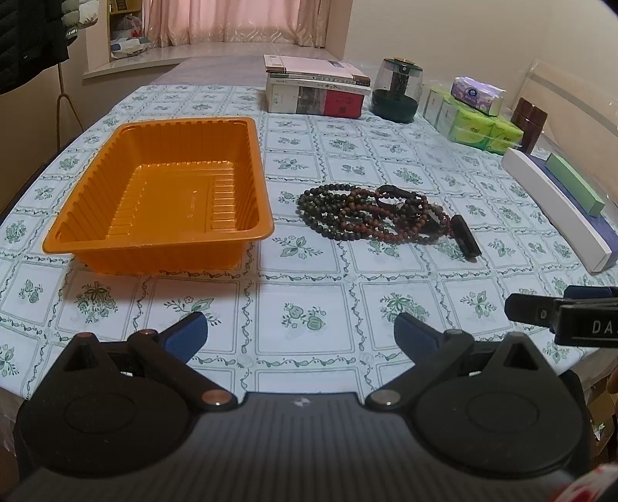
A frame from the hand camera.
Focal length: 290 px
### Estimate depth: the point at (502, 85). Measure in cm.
Looks like 131.5 cm.

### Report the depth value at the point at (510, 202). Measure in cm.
The point at (510, 202) sits about 45.5 cm away.

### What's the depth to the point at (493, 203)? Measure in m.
Approximately 0.441 m.

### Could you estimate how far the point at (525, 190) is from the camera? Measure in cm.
Its depth is about 50.3 cm.

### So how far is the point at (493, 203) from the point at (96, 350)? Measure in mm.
Around 570 mm.

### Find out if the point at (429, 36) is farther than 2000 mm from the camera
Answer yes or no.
no

